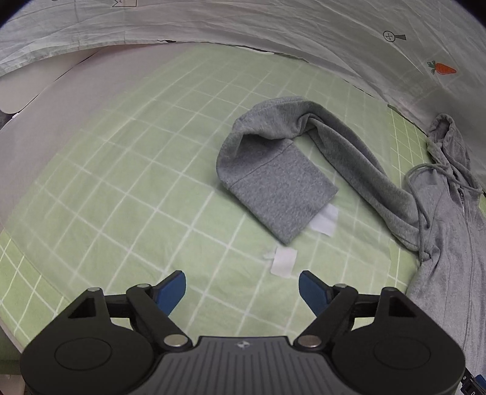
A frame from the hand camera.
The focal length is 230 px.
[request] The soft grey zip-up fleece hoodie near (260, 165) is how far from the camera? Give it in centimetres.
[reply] approximately 23.0 centimetres
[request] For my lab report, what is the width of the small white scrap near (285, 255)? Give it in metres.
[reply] approximately 0.020 metres
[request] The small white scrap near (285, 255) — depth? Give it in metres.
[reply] approximately 0.200 metres
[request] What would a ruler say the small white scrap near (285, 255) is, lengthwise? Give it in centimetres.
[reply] approximately 2.8 centimetres
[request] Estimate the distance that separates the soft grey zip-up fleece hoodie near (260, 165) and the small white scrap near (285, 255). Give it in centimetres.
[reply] approximately 9.6 centimetres
